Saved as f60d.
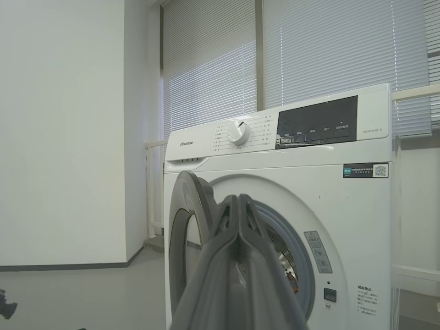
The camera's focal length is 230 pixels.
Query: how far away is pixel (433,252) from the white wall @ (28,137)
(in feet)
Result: 7.4 feet
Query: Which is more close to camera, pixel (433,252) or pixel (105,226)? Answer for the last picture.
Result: Pixel (433,252)
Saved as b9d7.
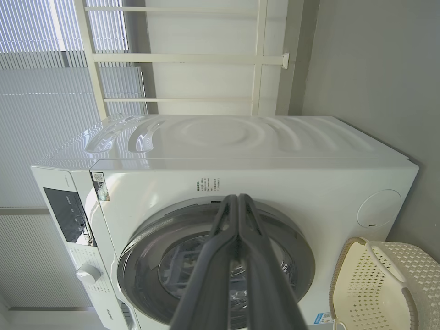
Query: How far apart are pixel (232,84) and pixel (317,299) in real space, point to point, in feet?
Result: 3.1 feet
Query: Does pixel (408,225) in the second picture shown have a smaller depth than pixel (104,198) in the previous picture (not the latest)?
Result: Yes
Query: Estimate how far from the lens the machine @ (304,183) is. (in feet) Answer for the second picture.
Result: 1.5 feet
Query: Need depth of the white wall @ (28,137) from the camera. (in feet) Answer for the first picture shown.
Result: 4.9 feet
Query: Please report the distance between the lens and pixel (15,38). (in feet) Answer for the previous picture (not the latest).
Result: 4.9 feet
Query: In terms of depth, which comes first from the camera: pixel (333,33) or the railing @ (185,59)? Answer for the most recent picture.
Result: Pixel (333,33)
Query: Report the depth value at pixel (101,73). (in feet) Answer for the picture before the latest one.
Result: 5.2 feet
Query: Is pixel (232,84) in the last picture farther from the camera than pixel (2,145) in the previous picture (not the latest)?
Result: No
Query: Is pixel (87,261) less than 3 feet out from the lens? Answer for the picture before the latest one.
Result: No
